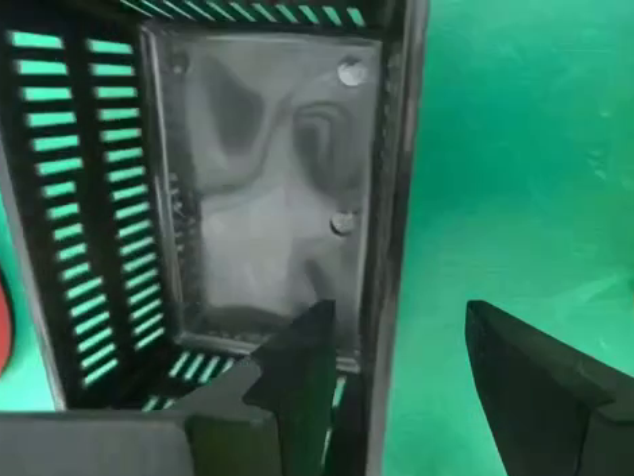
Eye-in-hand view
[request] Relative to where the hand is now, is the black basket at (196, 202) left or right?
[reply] Left!
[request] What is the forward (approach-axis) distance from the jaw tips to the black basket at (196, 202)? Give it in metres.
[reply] Still 0.073 metres.
